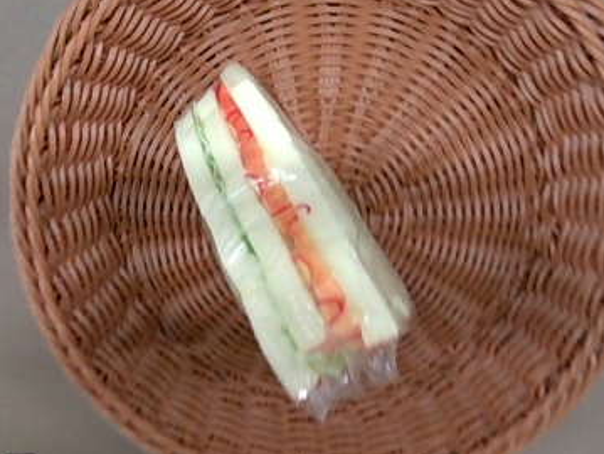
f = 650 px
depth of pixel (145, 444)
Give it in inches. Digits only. 12.8
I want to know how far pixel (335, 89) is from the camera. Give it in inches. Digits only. 12.5
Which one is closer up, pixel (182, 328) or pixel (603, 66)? pixel (603, 66)
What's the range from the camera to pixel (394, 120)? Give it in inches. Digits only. 12.7
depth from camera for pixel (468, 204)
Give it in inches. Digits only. 13.1
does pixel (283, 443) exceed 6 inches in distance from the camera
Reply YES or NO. YES
